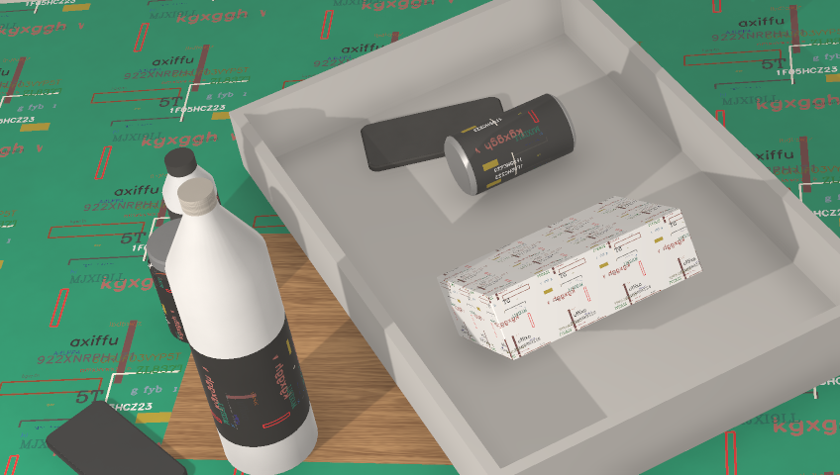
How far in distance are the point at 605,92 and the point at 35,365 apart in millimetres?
662

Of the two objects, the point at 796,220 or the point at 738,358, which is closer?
the point at 738,358

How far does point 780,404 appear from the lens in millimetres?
1800

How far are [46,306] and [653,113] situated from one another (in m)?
0.653

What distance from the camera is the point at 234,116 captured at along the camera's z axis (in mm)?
2100

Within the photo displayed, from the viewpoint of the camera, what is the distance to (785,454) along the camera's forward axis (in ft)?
5.768

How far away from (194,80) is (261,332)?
630 mm

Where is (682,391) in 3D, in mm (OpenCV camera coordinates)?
(225, 132, 1729)

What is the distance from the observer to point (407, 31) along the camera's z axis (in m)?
2.288

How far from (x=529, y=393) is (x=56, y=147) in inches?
26.46

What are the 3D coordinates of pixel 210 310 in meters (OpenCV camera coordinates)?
(-0.175, 0.061, 1.686)

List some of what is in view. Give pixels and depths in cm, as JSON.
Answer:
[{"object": "can", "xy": [510, 143], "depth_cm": 202.7}, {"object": "bottle", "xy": [239, 335], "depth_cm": 170.9}]

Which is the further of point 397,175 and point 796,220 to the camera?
point 397,175

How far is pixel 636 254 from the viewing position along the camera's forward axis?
179.9 centimetres

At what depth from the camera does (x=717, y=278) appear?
1.923 meters

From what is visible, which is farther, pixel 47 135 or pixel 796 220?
pixel 47 135

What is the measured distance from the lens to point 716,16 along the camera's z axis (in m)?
2.223

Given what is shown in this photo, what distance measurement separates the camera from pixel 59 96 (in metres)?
2.297
